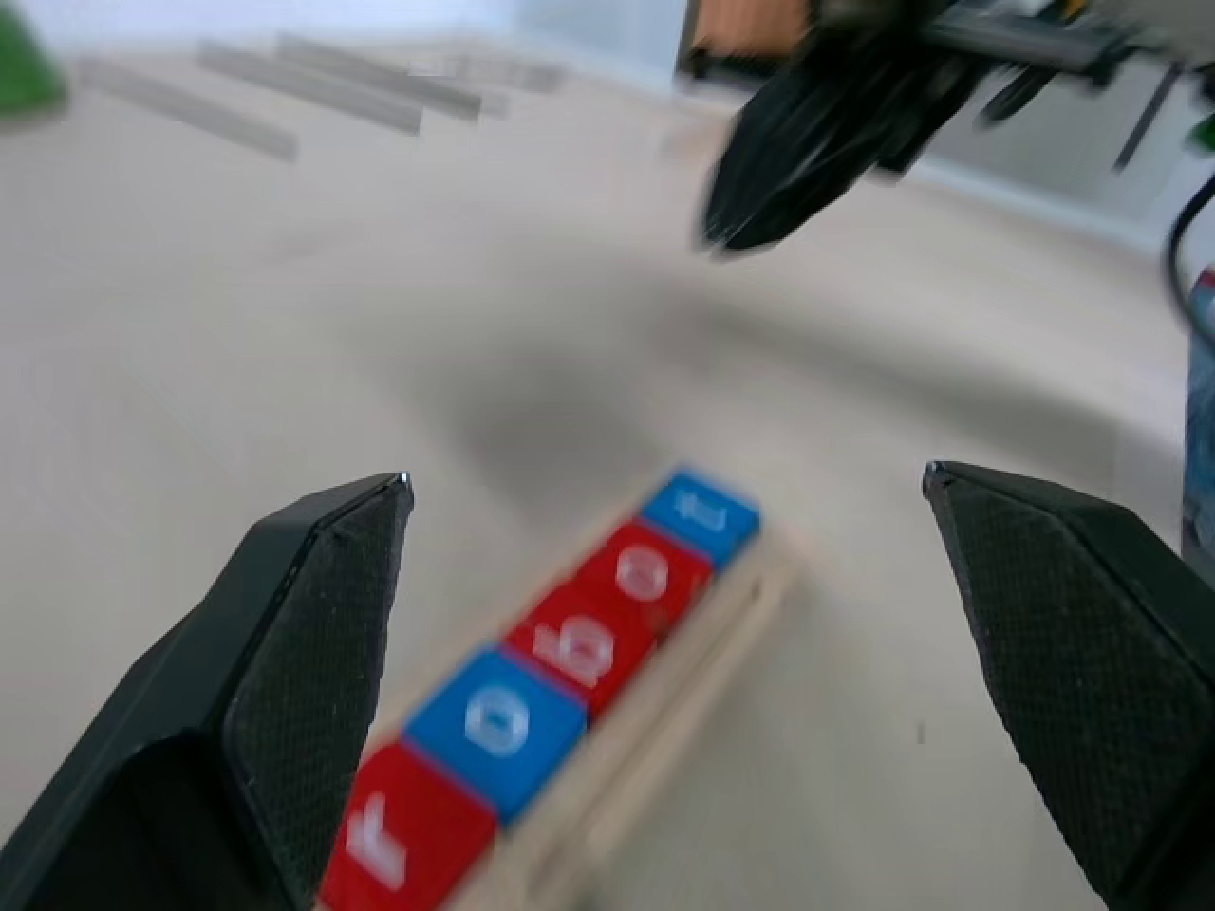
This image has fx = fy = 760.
width of the blue block at pixel 500,725: 31mm.
camera-to-blue block at pixel 500,725 distance: 162mm.
